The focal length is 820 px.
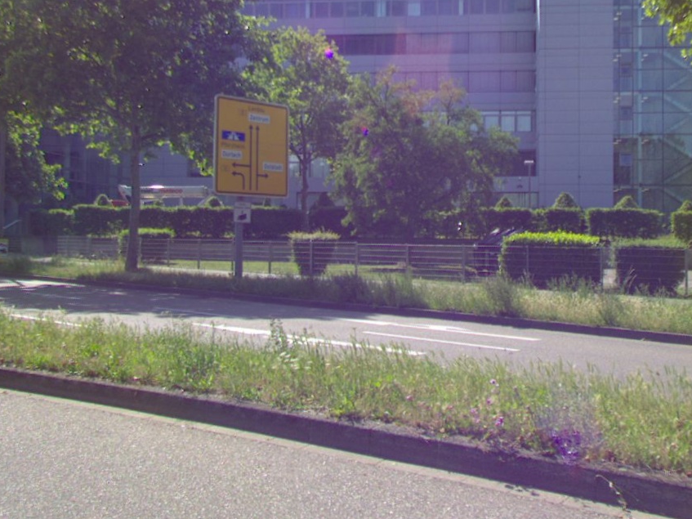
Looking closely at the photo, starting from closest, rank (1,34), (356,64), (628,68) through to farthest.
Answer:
(1,34), (628,68), (356,64)

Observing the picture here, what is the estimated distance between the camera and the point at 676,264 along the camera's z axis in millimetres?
21975

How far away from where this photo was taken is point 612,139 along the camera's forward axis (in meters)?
68.1

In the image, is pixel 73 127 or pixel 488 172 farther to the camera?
pixel 488 172

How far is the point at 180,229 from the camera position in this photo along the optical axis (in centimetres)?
4825

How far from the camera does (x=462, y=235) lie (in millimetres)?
45748

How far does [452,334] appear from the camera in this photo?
1320cm

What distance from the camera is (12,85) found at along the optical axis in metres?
23.3

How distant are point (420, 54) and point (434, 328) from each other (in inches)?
2594

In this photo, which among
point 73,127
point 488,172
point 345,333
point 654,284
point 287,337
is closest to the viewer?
point 287,337

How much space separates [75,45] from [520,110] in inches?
2242

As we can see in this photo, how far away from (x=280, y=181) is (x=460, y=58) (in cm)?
5630

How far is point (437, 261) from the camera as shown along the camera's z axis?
44627mm

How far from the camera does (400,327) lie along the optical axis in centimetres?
1423

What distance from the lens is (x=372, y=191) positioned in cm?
3559

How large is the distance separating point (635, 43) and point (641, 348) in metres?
66.6

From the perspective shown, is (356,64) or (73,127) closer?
(73,127)

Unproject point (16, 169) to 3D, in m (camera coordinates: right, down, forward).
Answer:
(-14.11, -3.79, 35.90)

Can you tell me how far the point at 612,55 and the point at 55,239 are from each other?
154 feet

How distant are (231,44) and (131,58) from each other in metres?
5.26

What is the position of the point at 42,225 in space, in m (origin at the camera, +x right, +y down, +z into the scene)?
(-18.84, -2.11, 52.06)

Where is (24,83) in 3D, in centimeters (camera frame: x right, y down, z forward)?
(-896, -481, 2321)

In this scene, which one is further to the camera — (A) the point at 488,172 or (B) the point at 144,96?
(A) the point at 488,172
